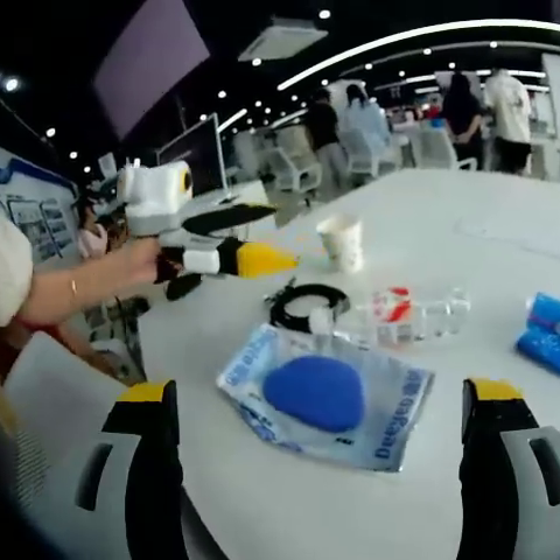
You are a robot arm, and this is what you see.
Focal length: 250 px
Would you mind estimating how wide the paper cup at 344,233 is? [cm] about 5.8 cm
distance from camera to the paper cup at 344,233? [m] about 0.358 m
